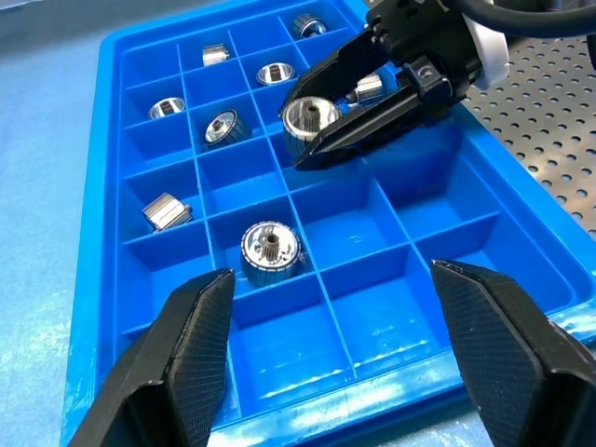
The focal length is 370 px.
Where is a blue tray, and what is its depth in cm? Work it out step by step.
Position in the image: (304, 374)
Opposite edges: (82, 223), (575, 223)
Size in pixels = 575 - 82 = 493 px
True size ≈ 23.5 cm
Depth = focal length · true size / size in pixels = 370 · 23.5 / 493 = 17.6 cm
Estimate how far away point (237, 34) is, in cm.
31.3
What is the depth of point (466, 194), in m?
0.218
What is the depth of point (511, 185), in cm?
17.5
